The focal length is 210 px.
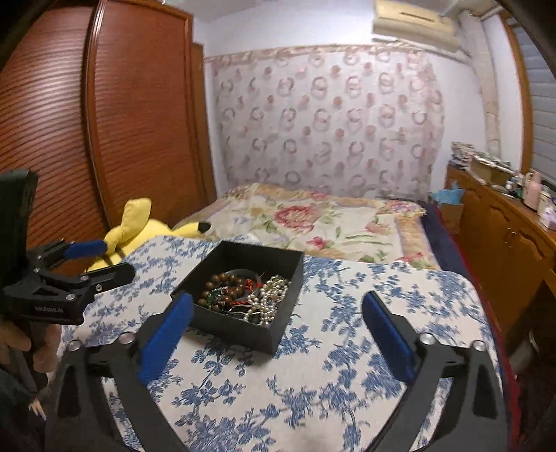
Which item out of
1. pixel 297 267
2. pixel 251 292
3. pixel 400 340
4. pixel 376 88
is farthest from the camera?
pixel 376 88

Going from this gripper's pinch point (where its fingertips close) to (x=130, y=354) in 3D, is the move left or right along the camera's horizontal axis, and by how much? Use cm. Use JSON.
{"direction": "left", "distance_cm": 5.5}

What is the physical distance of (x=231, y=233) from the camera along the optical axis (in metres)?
1.007

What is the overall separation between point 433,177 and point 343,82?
126.1 cm

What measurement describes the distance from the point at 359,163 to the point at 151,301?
202.3 centimetres

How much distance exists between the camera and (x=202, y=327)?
23.3 centimetres

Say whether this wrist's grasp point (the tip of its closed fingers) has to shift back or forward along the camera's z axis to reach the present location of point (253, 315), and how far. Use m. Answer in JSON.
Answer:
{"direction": "forward", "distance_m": 0.112}

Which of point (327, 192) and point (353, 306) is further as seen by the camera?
point (327, 192)

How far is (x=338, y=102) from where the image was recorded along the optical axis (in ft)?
5.406

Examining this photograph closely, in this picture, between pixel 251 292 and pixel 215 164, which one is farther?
pixel 215 164

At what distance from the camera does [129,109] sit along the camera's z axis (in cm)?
70.0

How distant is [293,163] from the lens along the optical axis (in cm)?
207.0

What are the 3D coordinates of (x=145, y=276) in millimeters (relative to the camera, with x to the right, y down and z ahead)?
(-247, 78, 342)

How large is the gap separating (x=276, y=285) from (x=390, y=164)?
6.432 ft

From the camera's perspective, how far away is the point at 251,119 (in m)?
1.961

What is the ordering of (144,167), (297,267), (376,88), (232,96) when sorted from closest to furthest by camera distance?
(297,267) → (144,167) → (376,88) → (232,96)

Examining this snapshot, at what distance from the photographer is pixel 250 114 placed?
1.938 metres

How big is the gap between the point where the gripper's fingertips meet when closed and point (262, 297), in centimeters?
15.2

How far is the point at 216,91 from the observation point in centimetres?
188.7

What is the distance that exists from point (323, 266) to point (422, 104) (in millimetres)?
2039

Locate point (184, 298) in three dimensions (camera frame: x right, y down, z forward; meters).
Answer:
(-0.048, 0.033, 0.102)

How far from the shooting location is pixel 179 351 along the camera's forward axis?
0.697 ft

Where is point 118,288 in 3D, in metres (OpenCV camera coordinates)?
(-0.295, 0.101, 0.309)

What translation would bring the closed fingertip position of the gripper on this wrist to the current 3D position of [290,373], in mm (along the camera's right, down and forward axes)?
(13, 108, 59)

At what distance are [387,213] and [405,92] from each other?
130.3 centimetres

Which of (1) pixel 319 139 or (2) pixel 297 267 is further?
(1) pixel 319 139

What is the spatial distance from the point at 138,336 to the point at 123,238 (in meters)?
0.686
